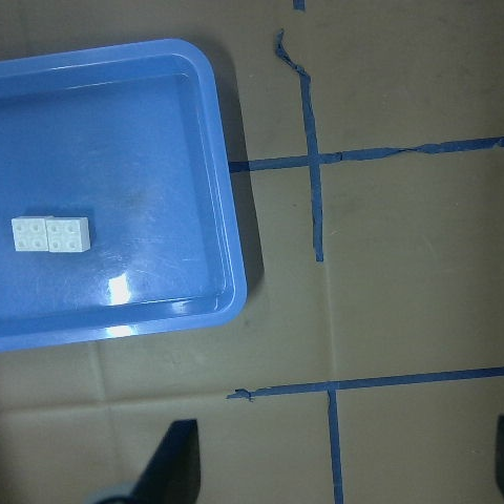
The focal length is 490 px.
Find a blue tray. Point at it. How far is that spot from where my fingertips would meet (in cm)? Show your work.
Where the fingertips would meet: pixel (345, 431), depth: about 16.0 cm
Blue tray: pixel (104, 135), depth: about 46.4 cm
Forward = object depth - fingertip depth = 46.4 - 16.0 = 30.4 cm
Right of the fingertips: about -21.0 cm
Down from the fingertips: about -16.8 cm
Total distance = sqrt(forward^2 + right^2 + down^2) = sqrt(30.4^2 + (-21.0)^2 + (-16.8)^2) = 40.6 cm
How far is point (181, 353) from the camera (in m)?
0.512
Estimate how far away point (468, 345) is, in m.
0.511
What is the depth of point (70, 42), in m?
0.447
